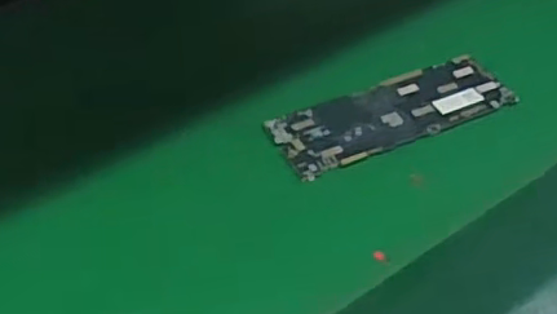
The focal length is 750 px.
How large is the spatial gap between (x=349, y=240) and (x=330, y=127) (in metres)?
0.068

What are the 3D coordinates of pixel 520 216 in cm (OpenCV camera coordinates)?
(10.2, 2.5, 31.8)

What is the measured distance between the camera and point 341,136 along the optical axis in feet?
1.195

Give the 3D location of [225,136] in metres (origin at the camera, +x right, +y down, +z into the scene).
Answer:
(-0.026, -0.010, 0.366)

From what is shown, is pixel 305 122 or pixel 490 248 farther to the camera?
pixel 305 122

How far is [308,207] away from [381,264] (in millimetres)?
45

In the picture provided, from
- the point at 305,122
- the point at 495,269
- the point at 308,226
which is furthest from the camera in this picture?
the point at 305,122

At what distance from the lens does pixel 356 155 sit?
1.172 feet

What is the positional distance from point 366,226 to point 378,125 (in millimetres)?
62

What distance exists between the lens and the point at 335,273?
0.316 m

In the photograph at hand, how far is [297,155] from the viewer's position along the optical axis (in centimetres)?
35.5

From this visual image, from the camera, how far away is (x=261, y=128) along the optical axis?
1.209 feet

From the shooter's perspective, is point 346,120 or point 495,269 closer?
point 495,269

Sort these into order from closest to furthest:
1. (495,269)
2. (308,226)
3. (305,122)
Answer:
1. (495,269)
2. (308,226)
3. (305,122)

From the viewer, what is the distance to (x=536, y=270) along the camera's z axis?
0.300 m

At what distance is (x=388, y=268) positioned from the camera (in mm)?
307

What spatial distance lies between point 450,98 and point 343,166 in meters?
0.074

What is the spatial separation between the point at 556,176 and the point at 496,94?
0.070 m

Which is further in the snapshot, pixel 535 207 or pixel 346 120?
pixel 346 120

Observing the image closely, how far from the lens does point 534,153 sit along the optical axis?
34.3 centimetres

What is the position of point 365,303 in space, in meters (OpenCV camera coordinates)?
(0.034, 0.057, 0.290)

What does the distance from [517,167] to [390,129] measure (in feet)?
0.205

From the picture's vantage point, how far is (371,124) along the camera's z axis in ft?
1.217
